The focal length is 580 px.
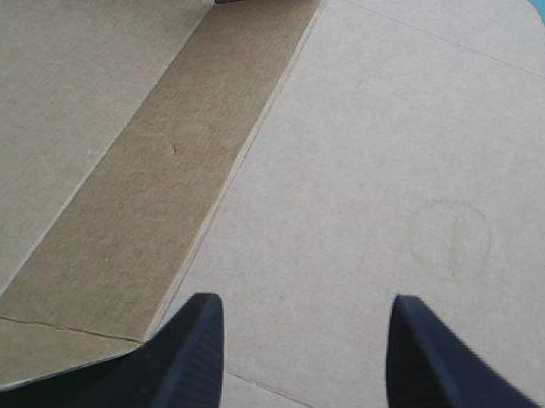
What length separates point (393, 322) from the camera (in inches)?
4.46

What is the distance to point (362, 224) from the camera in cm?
32.5

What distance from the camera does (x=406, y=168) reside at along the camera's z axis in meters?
0.349

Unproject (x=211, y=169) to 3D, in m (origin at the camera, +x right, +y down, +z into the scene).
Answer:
(-0.036, -0.020, 0.342)

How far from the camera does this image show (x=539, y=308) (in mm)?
294

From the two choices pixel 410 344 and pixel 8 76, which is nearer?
pixel 410 344

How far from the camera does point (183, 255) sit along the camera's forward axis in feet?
1.006

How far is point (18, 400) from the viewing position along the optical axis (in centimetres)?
26.8

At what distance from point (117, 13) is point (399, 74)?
21.6 centimetres

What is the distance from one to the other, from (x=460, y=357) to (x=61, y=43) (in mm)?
393

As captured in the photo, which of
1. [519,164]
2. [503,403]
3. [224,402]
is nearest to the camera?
[503,403]

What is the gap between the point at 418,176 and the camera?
1.132ft

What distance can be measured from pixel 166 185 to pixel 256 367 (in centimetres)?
11.8

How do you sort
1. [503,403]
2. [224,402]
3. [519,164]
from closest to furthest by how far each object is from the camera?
[503,403], [224,402], [519,164]

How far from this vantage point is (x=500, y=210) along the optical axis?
1.083 ft

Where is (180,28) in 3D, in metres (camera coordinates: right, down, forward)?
(-0.068, -0.131, 0.429)

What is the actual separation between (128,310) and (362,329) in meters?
0.115

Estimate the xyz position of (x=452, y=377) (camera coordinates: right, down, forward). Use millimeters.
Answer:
(27, 26, 87)

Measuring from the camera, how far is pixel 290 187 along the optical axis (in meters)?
0.340

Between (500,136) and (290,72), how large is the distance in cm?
14.7

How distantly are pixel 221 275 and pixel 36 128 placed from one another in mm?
158

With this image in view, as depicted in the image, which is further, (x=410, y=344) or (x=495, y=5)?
(x=495, y=5)

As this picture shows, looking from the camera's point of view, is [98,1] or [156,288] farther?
[98,1]
